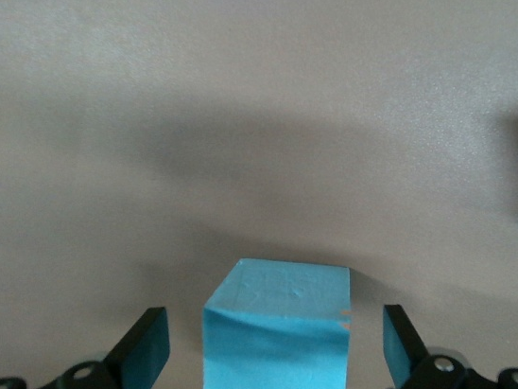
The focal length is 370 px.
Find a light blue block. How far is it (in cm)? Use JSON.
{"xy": [276, 329], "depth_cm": 14.3}
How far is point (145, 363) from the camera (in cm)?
12.6
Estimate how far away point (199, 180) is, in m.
0.201
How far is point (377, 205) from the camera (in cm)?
19.2
